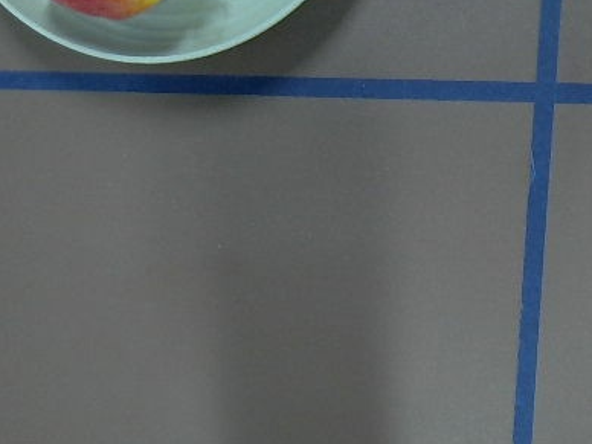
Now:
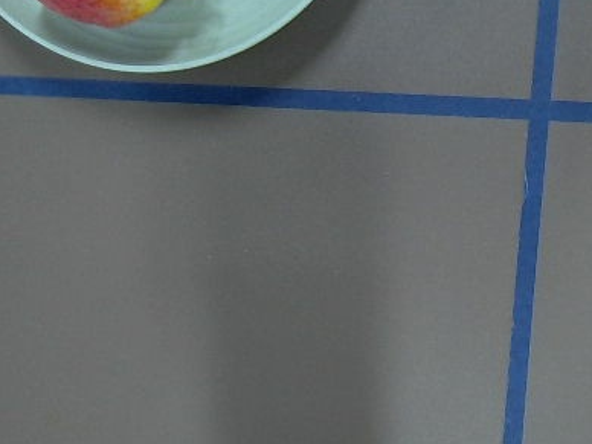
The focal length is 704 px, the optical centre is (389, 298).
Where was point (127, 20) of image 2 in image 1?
[133, 12]
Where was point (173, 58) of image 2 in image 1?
[179, 49]
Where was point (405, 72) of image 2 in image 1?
[409, 58]
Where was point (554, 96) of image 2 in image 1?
[559, 79]
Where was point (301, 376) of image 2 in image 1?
[312, 362]
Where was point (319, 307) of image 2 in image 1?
[329, 294]
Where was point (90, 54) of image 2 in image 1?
[98, 46]
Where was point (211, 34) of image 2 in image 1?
[216, 24]
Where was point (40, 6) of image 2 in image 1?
[47, 0]
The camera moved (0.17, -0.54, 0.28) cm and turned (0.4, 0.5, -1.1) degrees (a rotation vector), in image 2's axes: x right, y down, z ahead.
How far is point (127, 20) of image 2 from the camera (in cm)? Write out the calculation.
Match in image 1: (133, 12)
Lens distortion: small
Corrected for the turn = (133, 12) rotated by (-0.4, -0.5, 1.1) degrees = (132, 12)
Parallax in y = 12 − 20 = -8 px, too small to triangulate
Depth by eye ≈ 33.2 cm
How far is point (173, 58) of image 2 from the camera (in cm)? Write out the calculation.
Match in image 1: (179, 49)
Lens distortion: small
Corrected for the turn = (179, 49) rotated by (-0.4, -0.5, 1.1) degrees = (178, 50)
Parallax in y = 50 − 58 = -8 px, too small to triangulate
Depth by eye ≈ 34.7 cm
